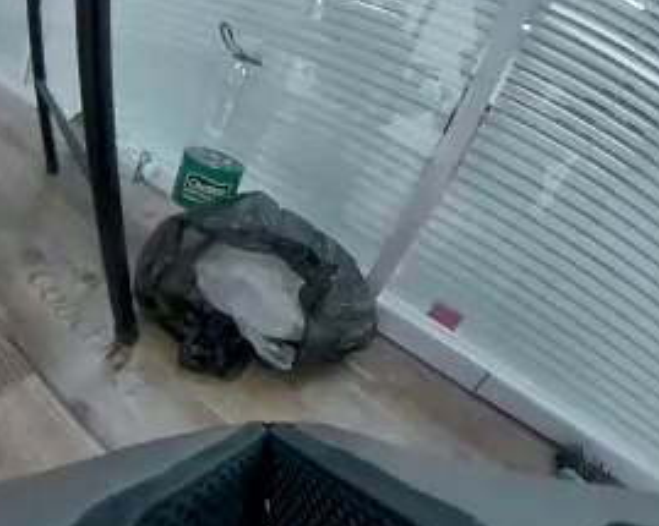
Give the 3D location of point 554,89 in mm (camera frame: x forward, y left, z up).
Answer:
(464, -323, 237)

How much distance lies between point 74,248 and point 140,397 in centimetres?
25.4

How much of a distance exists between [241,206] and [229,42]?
223 millimetres

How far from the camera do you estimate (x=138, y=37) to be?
0.65 metres

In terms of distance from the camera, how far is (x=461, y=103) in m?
0.51

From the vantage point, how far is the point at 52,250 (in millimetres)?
404

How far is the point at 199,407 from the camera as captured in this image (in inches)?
13.26

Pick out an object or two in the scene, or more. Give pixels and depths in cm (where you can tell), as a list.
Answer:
- white blinds (657, 106)
- bottle (207, 170): 45.9 cm

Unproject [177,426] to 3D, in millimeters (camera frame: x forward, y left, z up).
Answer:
(306, 135, -154)

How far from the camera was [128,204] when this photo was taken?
1.951ft

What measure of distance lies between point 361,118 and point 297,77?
0.436 ft

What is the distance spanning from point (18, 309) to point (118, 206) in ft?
0.63

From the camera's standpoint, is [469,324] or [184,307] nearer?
[184,307]

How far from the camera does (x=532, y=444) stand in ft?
1.79

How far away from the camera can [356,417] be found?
0.43 metres

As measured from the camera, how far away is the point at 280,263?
43.9cm

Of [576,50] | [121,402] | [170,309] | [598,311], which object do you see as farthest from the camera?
[598,311]

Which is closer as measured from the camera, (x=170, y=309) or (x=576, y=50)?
(x=170, y=309)
